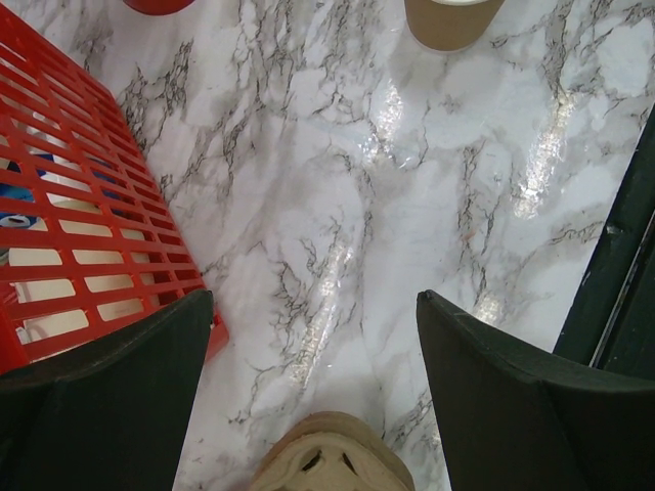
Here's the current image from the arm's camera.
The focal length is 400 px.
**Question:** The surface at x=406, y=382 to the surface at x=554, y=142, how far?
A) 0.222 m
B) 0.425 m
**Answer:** A) 0.222 m

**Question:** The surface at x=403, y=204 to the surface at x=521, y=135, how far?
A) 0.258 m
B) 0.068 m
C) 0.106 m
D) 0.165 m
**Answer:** C) 0.106 m

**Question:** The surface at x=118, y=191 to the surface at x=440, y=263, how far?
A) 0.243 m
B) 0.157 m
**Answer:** A) 0.243 m

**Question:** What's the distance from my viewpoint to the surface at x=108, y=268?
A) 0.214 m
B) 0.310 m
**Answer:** A) 0.214 m

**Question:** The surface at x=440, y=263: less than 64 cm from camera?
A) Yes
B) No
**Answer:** A) Yes

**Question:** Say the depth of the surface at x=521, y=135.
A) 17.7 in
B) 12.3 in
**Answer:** B) 12.3 in

